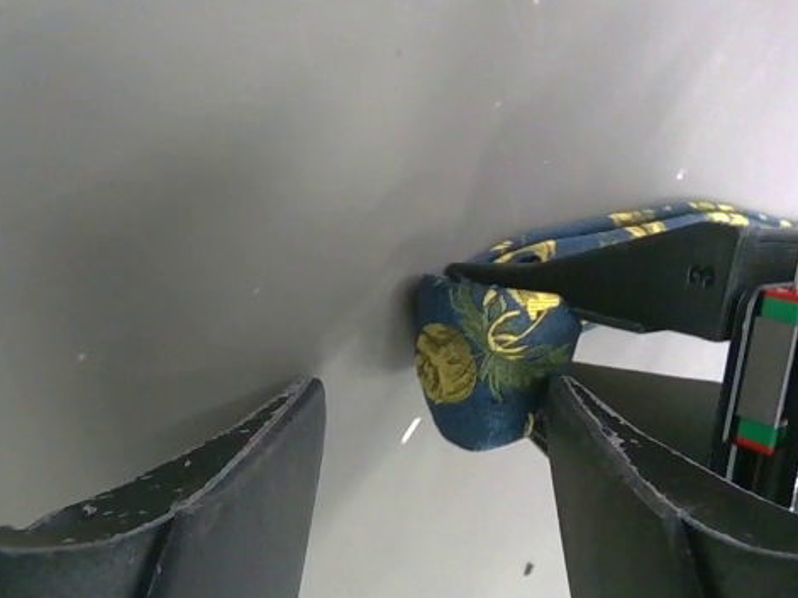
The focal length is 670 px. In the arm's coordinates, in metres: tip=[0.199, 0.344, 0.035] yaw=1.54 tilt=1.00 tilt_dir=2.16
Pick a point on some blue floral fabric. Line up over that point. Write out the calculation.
Blue floral fabric: pixel (492, 344)
Going straight down, the gripper lands at: (359, 357)
Error right in the picture ~ 0.005 m
Error up in the picture ~ 0.012 m
Picture right, in the arm's axes = (cos(yaw), sin(yaw)) = (cos(1.54), sin(1.54)) = (0.031, 1.000)
Picture up, in the arm's axes = (-sin(yaw), cos(yaw)) = (-1.000, 0.031)
Move = error right * picture right + error up * picture up = 0.005 * (0.031, 1.000) + 0.012 * (-1.000, 0.031) = (-0.012, 0.005) m
Goal = tip + move = (0.199, 0.344) + (-0.012, 0.005) = (0.187, 0.349) m
Length of the move = sqrt((-0.012)**2 + 0.005**2) = 0.013 m
Lined up to begin with (within 0.02 m)? 0.013 < 0.02, so yes
